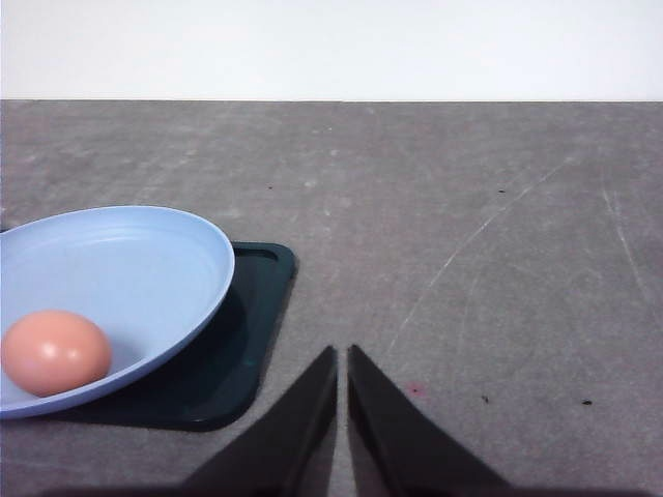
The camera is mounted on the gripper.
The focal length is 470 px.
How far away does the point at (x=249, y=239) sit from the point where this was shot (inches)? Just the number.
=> 15.3
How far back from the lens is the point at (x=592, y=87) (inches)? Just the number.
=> 26.0
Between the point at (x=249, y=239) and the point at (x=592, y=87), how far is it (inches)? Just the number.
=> 21.7
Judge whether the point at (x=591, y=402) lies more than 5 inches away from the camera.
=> yep
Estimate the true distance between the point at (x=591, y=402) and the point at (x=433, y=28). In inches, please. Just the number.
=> 21.2
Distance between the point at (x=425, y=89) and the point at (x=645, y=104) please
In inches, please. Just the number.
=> 12.2
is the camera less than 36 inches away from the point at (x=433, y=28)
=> yep
